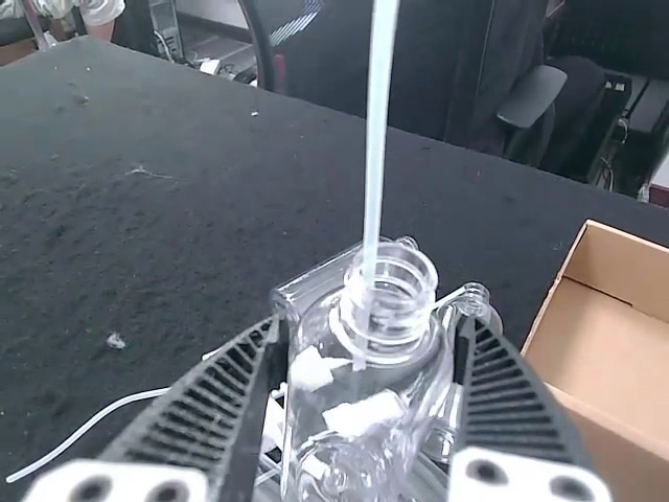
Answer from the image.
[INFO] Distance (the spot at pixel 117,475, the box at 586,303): 0.326 meters
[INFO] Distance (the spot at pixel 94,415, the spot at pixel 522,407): 0.248 meters
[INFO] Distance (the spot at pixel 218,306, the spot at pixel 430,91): 0.584 meters
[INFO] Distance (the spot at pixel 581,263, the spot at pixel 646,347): 0.065 meters
